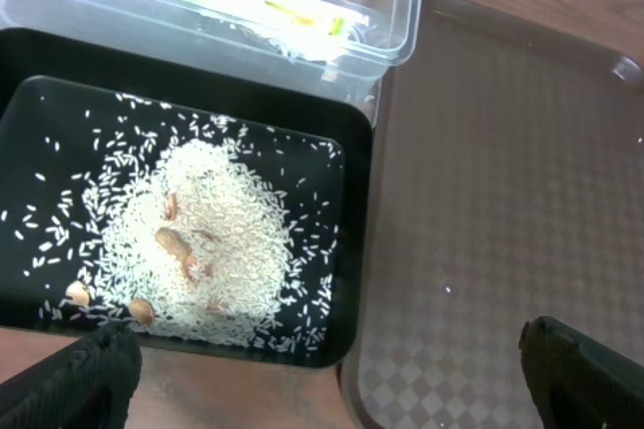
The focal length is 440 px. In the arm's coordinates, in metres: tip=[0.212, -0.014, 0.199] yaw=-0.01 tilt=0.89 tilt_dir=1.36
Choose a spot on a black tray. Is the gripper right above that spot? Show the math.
Black tray: at (30, 66)
Going straight down, the gripper lands at: (244, 365)
Error right in the picture: about -0.170 m
Error up in the picture: about 0.195 m
Picture right, in the arm's axes = (cos(yaw), sin(yaw)) = (cos(-0.01), sin(-0.01)) = (1.000, -0.010)
Picture up, in the arm's axes = (-sin(yaw), cos(yaw)) = (0.010, 1.000)
Move = error right * picture right + error up * picture up = -0.170 * (1.000, -0.010) + 0.195 * (0.010, 1.000) = (-0.168, 0.197) m
Target = tip + move = (0.212, -0.014) + (-0.168, 0.197) = (0.044, 0.183) m
Length of the move = sqrt((-0.168)^2 + 0.197^2) = 0.259 m
Lined up (within 0.02 m)? 0.259 >= 0.02, so no
